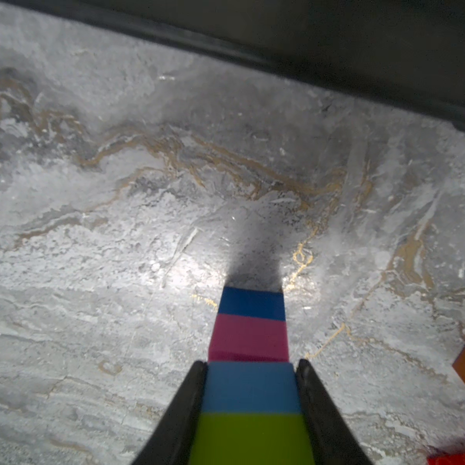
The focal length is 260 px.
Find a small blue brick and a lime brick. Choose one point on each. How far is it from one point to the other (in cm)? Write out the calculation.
Small blue brick: pixel (263, 390), depth ~ 7.8 cm
Lime brick: pixel (235, 438), depth ~ 6.5 cm
Gap in the image plane ~ 0.9 cm
Depth gap = 7.8 - 6.5 = 1.3 cm
Distance = sqrt(gap in the image plane**2 + depth gap**2) = sqrt(0.9**2 + 1.3**2) = 1.6 cm
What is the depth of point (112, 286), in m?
0.136
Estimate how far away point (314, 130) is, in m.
0.105
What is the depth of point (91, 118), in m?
0.107
